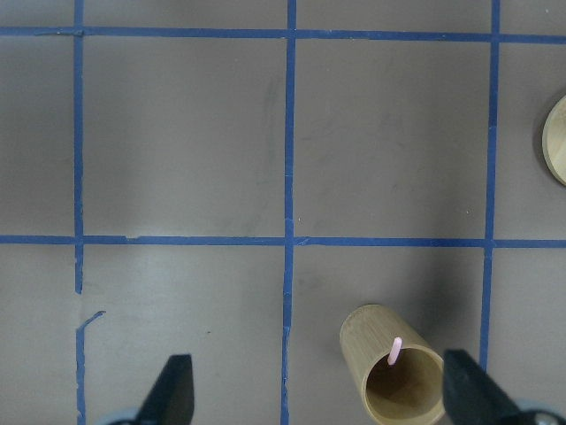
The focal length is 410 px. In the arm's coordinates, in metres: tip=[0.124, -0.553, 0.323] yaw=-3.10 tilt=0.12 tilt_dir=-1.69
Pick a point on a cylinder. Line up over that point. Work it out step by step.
Cylinder: at (401, 393)
Where the gripper would land: (291, 263)
Gap right in the image ~ 0.111 m
Gap up in the image ~ -0.132 m
Image right, in the arm's axes = (cos(yaw), sin(yaw)) = (cos(-3.10), sin(-3.10)) = (-0.999, -0.042)
Image up, in the arm's axes = (-sin(yaw), cos(yaw)) = (0.042, -0.999)
Move = gap right * image right + gap up * image up = 0.111 * (-0.999, -0.042) + (-0.132) * (0.042, -0.999) = (-0.116, 0.127) m
Target = tip + move = (0.124, -0.553) + (-0.116, 0.127) = (0.008, -0.426) m
Distance to move = sqrt((-0.116)**2 + 0.127**2) = 0.172 m
Lined up before the move (within 0.02 m)? 0.172 >= 0.02, so no
